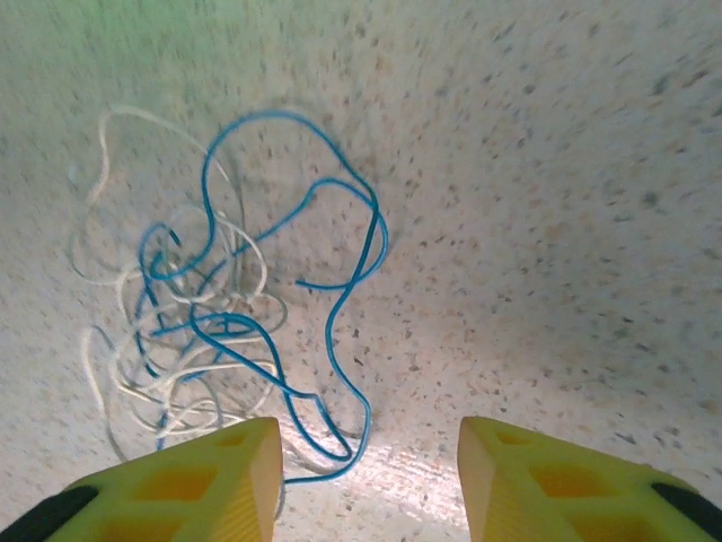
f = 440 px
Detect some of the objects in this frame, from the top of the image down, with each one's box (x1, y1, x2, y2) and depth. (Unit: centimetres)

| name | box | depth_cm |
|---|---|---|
| white string | [67, 105, 288, 461] | 20.3 |
| blue string | [135, 110, 388, 484] | 18.6 |

